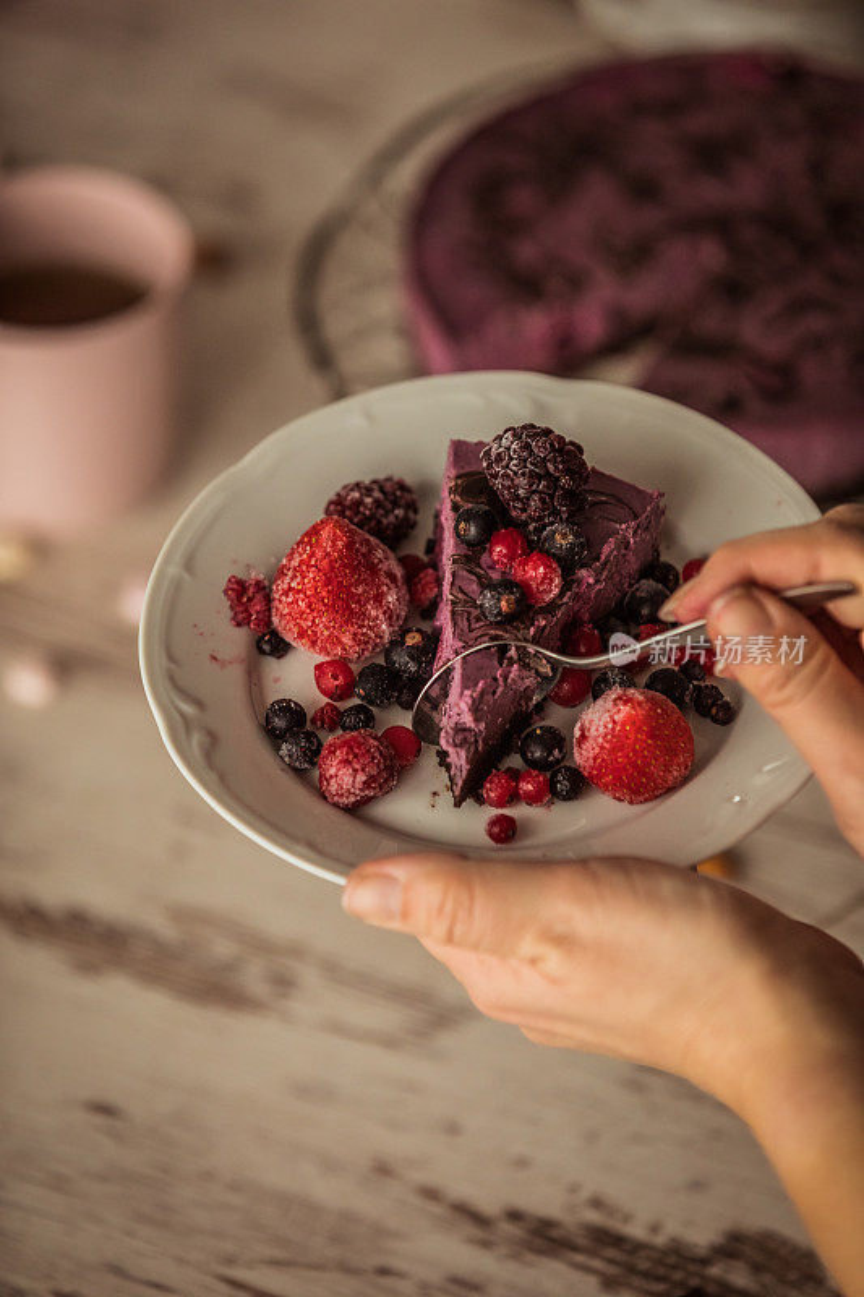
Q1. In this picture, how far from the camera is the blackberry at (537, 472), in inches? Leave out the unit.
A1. 18.0

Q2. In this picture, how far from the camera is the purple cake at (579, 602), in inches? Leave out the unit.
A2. 19.1

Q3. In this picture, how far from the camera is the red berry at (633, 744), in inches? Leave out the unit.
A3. 17.5

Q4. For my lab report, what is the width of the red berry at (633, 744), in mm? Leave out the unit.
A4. 32

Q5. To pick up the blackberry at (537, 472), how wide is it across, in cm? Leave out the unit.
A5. 2.5

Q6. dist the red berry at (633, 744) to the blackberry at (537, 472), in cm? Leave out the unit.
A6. 7.8

